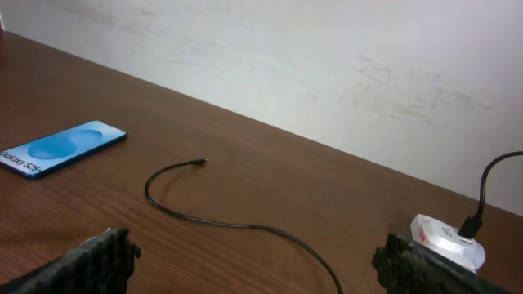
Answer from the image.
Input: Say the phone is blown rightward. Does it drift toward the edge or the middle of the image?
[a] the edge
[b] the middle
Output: [b] the middle
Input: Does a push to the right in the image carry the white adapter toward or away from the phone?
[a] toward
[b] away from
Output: [b] away from
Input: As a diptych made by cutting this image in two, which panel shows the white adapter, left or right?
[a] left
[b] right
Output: [b] right
